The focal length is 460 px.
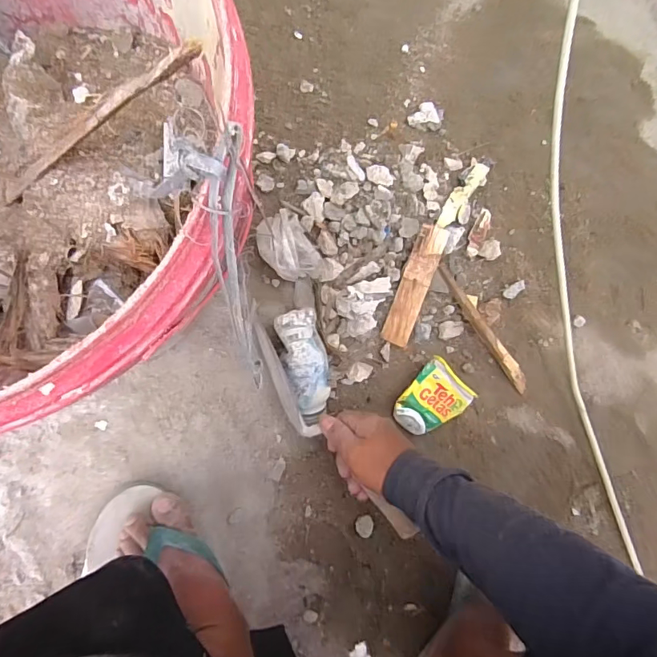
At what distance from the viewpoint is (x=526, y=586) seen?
32.9 cm

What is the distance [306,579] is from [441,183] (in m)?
0.516

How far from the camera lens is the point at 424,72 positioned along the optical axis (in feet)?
1.955

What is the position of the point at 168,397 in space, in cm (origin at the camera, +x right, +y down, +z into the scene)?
(-18.6, 8.0, 53.6)

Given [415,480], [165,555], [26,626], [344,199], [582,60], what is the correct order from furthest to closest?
[582,60]
[344,199]
[165,555]
[415,480]
[26,626]

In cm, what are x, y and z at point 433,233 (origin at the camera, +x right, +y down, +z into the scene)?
(12.3, -11.1, 53.8)

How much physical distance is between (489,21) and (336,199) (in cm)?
33.8

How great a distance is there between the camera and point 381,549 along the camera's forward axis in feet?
1.876

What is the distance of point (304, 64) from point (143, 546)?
1.915 ft

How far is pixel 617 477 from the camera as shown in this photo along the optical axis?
627mm

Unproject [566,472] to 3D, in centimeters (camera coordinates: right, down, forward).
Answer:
(32.1, 19.4, 62.2)

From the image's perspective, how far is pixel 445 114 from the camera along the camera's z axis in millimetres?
596

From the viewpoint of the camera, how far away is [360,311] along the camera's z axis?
0.533m

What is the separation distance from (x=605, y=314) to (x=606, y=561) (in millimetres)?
414

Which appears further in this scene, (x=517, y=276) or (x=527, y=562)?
(x=517, y=276)

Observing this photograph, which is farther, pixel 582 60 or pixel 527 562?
pixel 582 60

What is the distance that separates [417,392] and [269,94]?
411 millimetres

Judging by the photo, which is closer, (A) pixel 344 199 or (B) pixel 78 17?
(B) pixel 78 17

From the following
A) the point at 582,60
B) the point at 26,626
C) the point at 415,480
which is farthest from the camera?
the point at 582,60

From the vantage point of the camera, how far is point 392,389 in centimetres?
58.6

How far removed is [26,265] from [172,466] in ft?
1.016

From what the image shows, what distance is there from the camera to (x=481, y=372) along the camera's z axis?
60.2 cm

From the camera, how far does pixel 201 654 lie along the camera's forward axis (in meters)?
0.389
